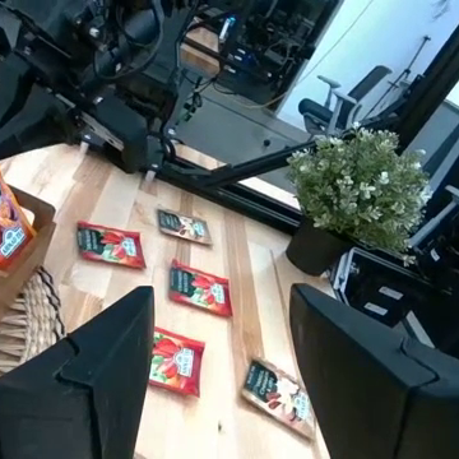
(1) Knock the potted plant into the red strawberry sachet at 106,244: which way does the red strawberry sachet at 106,244 go on camera, left or right?
Options: left | right
Solution: left
(2) Would the potted plant be right of centre in a horizontally flipped copy of this image?
Options: yes | no
Solution: no
